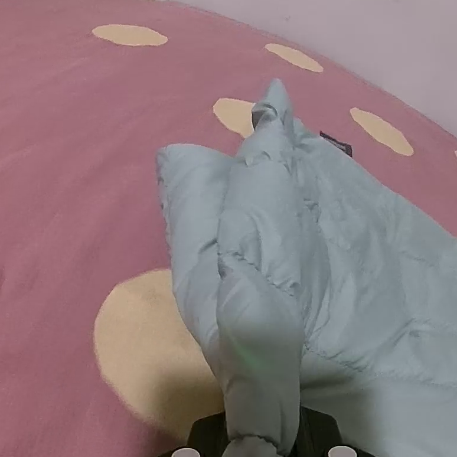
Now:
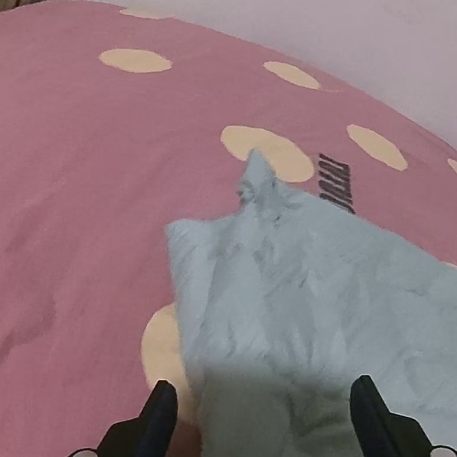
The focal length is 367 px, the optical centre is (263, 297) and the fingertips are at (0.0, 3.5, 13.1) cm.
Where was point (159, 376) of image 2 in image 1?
[114, 361]
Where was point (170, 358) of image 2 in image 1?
[127, 339]
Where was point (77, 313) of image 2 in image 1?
[25, 287]
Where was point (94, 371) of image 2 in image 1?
[34, 352]
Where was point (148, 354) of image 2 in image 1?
[101, 334]
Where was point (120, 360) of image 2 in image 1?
[67, 339]
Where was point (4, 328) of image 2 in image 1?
out of view
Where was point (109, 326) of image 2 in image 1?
[58, 301]
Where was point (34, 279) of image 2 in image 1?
out of view
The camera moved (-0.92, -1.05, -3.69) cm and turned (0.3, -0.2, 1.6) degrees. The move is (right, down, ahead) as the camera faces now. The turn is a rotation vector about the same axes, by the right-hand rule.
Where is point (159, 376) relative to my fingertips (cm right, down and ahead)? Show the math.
Same point in image 1: (114, 361)
Lens distortion: too large to triangulate
Depth by eye ~ 17.9 cm
Right of the camera ~ -5.3 cm
Down from the camera ~ 4.1 cm
From the fingertips = (right, down, depth) - fingertips = (-5.3, 4.1, 17.9) - (0.0, 3.5, 13.1) = (-5.3, 0.6, 4.8) cm
Between the fingers? no
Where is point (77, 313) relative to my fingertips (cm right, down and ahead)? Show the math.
Same point in image 1: (25, 287)
Lens distortion: too large to triangulate
Depth by eye ~ 18.3 cm
Right of the camera ~ -10.2 cm
Down from the camera ~ 0.9 cm
From the fingertips = (right, down, depth) - fingertips = (-10.2, 0.9, 18.3) - (0.0, 3.5, 13.1) = (-10.2, -2.6, 5.2) cm
Between the fingers? no
